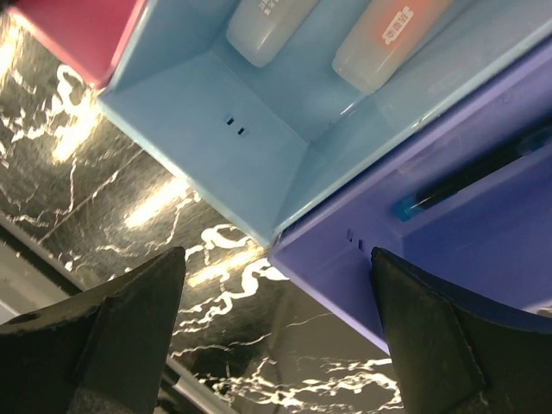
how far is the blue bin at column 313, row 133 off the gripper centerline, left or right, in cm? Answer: right: 1.9 cm
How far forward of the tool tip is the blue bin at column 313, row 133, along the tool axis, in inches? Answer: 2.3 in
